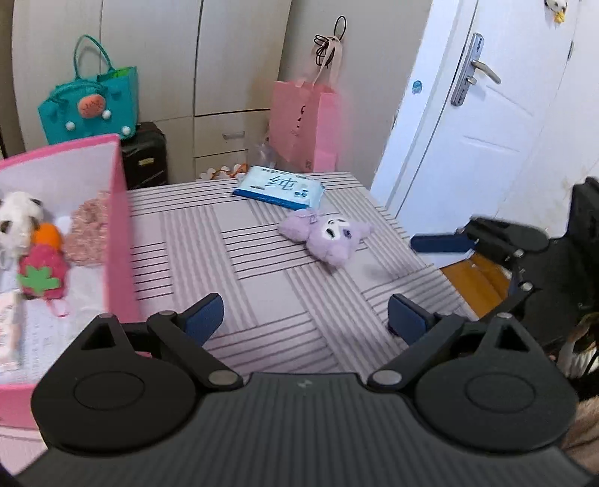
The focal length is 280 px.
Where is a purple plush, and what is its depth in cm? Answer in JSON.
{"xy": [331, 239], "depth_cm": 32.5}
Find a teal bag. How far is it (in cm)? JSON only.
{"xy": [98, 105], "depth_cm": 56.0}
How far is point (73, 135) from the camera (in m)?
0.576
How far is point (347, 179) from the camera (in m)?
0.515
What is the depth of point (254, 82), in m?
1.008
